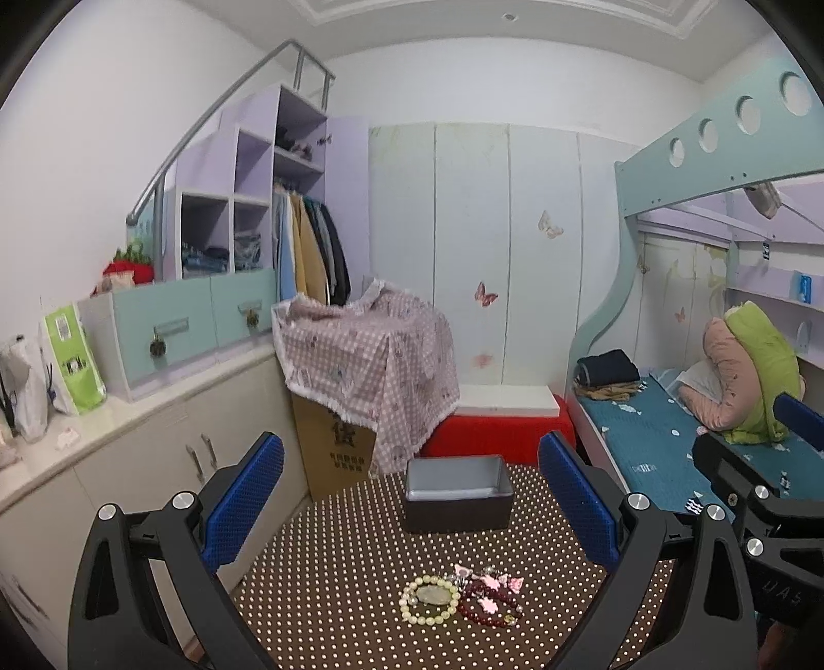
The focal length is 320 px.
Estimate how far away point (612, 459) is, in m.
0.95
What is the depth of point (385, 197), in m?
1.64
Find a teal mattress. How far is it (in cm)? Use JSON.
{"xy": [658, 438], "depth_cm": 96.8}
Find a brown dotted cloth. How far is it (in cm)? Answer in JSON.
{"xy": [335, 583], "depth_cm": 29.6}
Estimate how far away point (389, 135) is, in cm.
154.5
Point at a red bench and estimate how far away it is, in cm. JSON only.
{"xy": [494, 433], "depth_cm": 145.7}
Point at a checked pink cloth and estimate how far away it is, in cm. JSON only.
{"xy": [371, 356], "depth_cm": 101.2}
